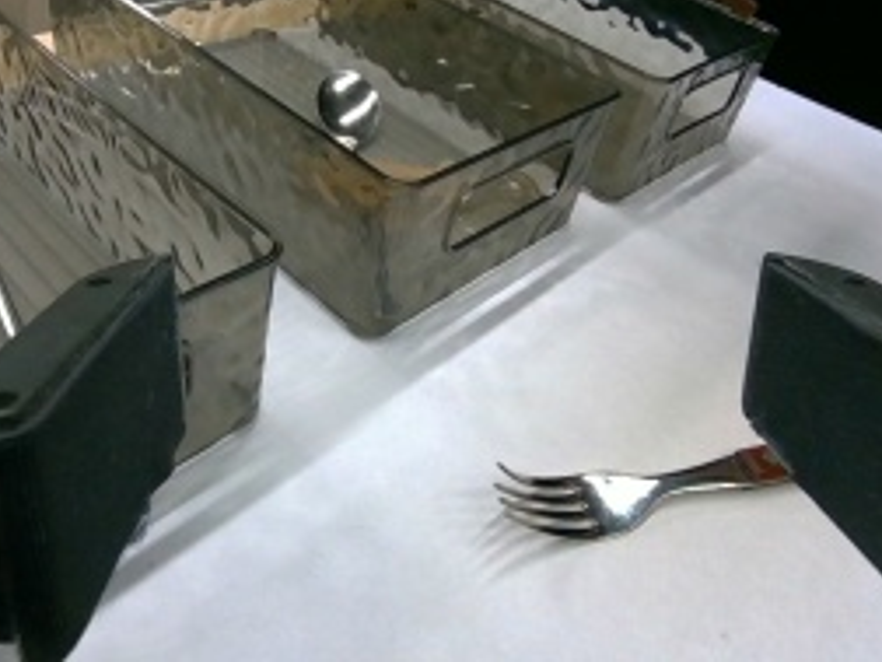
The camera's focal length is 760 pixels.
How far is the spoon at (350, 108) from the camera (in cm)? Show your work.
True size ≈ 3.8 cm
Edges: (323, 82), (373, 131)
Size in the image = sqrt((373 - 323)^2 + (131 - 82)^2) = 70 px
Distance from the camera = focal length * true size / size in the image = 760 * 3.8 / 70 = 41.3 cm
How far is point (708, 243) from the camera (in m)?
0.403
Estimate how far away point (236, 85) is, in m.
0.299
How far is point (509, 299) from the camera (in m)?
0.339
